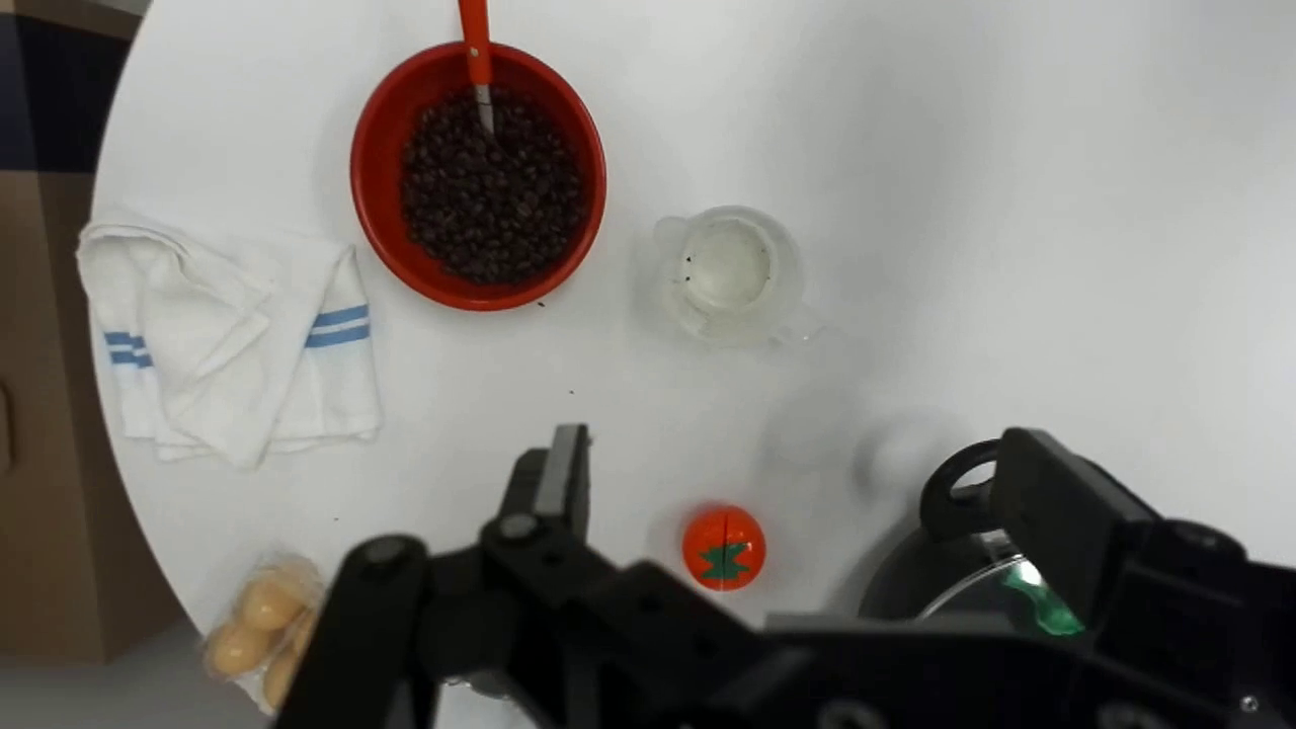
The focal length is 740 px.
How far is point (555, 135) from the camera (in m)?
0.482
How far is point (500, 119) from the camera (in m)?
0.486
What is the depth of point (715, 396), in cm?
54.2
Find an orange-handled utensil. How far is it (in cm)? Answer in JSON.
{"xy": [475, 49], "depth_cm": 43.0}
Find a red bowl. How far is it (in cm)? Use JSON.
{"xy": [376, 186], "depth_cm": 48.0}
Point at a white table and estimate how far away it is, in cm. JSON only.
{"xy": [1013, 203], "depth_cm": 49.1}
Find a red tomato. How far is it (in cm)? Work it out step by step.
Position in the image: (724, 548)
Edge pixels: (723, 505), (723, 591)
Apparent size = 591 - 505 = 86 px
Real size ~ 6.1 cm
Distance = focal length * real size / apparent size = 740 * 6.1 / 86 = 52.5 cm
